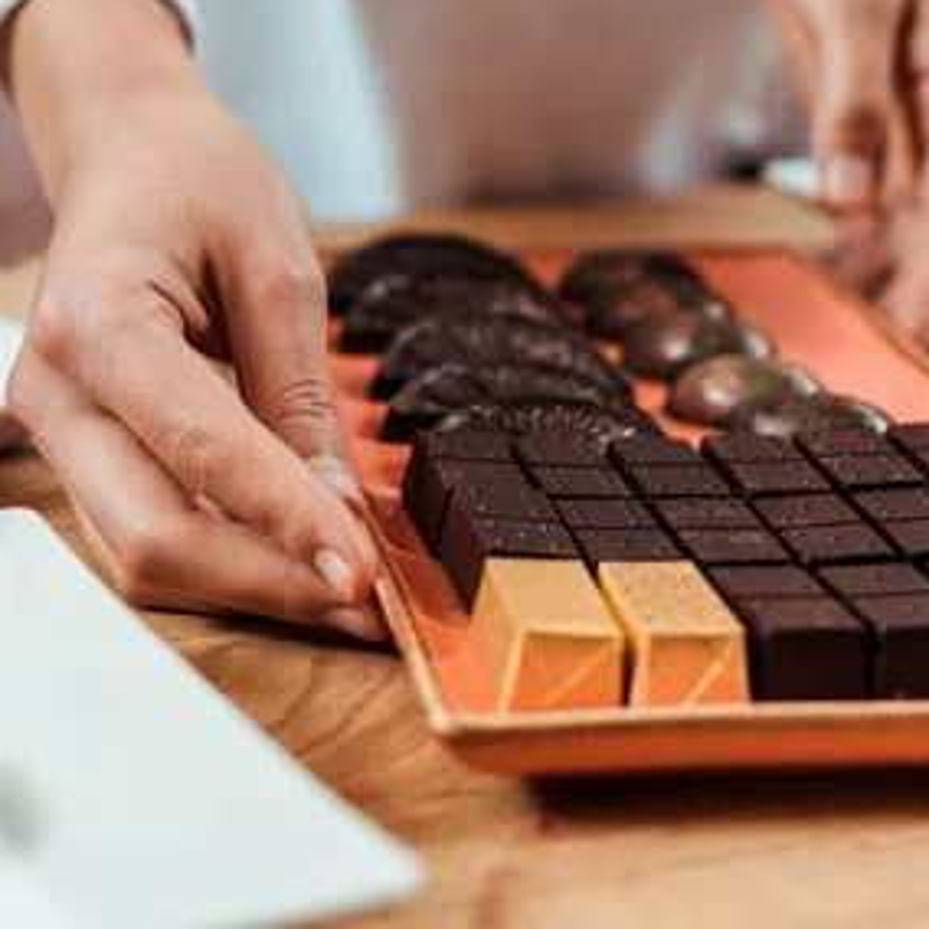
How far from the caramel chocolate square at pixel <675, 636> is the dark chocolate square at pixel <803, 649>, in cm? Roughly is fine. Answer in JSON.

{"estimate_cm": 2}

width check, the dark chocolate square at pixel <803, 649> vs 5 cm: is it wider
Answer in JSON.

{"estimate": false}

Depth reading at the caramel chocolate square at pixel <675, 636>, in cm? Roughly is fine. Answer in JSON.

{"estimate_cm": 46}

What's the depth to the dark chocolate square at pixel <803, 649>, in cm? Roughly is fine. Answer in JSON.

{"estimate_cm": 46}

